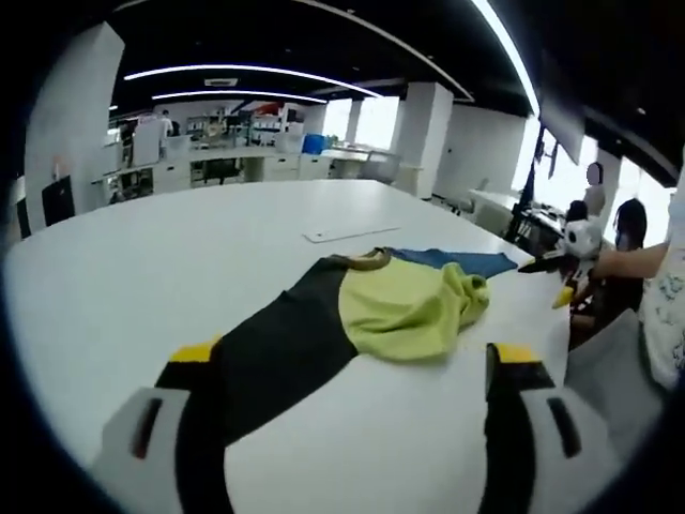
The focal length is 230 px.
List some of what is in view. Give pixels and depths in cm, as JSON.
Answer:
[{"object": "garment", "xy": [396, 305], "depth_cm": 32.1}, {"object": "table", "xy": [193, 268], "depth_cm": 33.7}]

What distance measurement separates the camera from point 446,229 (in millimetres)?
745

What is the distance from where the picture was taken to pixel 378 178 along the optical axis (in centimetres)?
287.8

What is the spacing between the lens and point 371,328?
0.945 ft

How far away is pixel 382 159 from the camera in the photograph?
2.816 metres

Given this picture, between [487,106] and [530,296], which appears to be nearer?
[530,296]

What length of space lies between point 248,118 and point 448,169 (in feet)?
17.721

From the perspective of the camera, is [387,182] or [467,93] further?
[467,93]

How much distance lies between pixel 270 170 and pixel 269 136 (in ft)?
14.389

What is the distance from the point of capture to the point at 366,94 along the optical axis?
557.6 cm

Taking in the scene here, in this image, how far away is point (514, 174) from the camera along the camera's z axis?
3.708 meters

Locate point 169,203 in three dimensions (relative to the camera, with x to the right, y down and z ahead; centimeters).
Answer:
(-63.5, -16.2, 58.2)

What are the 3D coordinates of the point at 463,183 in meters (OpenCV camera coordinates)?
(2.613, -1.565, 4.649)

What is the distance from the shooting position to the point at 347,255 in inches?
18.70

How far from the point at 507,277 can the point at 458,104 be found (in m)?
5.568

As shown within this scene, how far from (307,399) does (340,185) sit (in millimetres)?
982

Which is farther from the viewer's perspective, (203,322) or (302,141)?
(302,141)

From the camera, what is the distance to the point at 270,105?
588.6 cm
